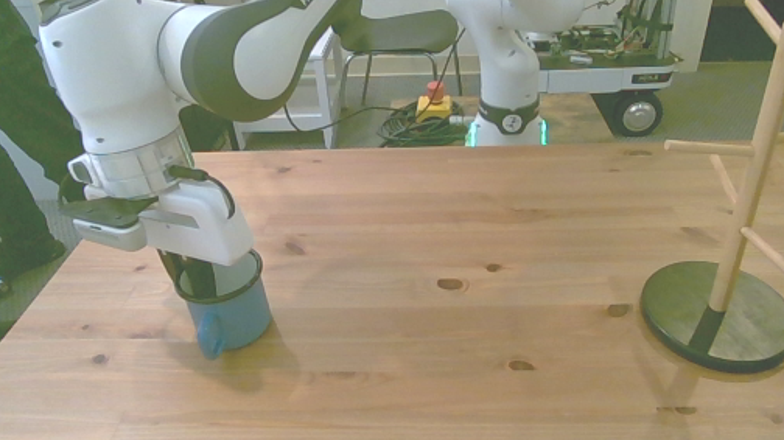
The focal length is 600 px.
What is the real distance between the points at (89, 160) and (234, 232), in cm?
14.8
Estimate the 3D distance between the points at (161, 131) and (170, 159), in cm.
2.8
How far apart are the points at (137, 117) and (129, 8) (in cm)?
9.3
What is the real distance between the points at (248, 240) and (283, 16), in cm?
21.6
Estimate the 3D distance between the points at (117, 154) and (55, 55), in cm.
9.5
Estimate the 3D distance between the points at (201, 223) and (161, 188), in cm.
5.4
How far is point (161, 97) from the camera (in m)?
0.552
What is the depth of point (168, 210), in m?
0.585
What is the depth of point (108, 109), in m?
0.519
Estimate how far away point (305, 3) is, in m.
0.545
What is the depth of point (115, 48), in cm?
50.5
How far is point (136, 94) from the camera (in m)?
0.525
